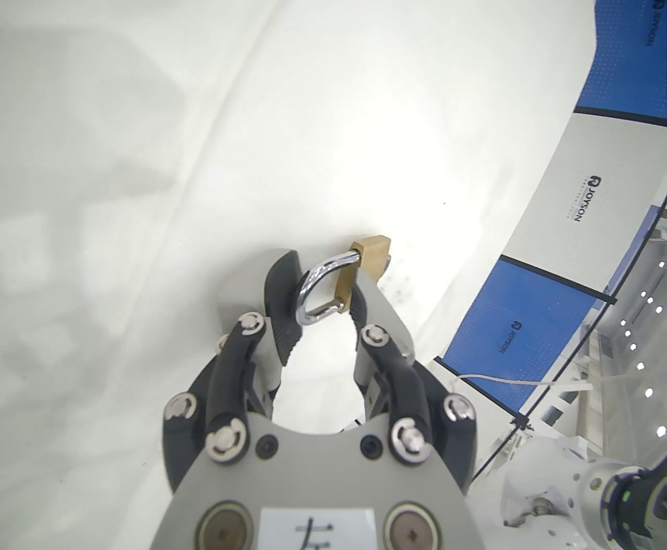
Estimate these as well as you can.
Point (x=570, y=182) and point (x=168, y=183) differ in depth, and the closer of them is point (x=168, y=183).
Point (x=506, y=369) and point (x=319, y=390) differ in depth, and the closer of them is point (x=319, y=390).
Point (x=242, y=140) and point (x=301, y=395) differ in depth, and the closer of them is point (x=242, y=140).
